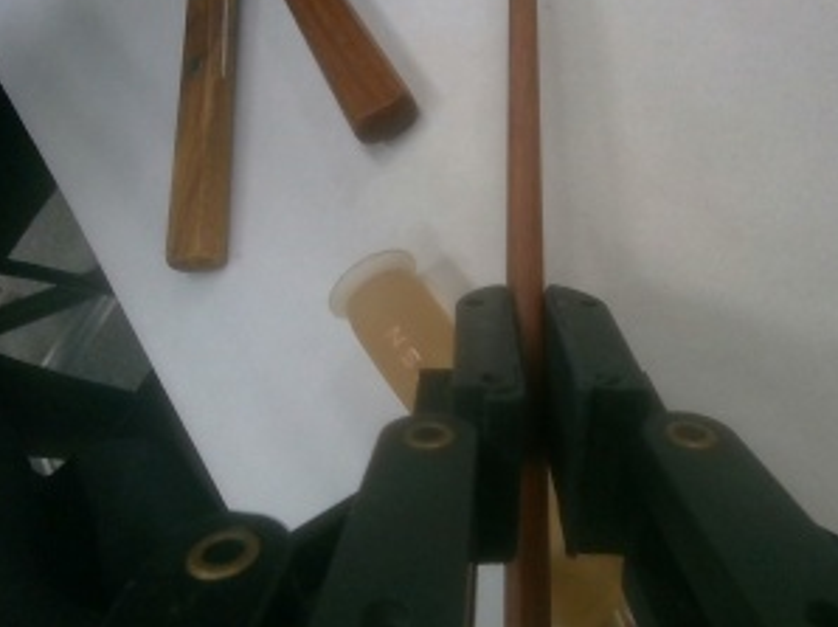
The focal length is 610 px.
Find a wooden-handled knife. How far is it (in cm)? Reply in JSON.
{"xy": [201, 186], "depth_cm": 17.0}
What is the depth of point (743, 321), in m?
0.106
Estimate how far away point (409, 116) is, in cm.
14.9
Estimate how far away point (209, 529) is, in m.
0.057
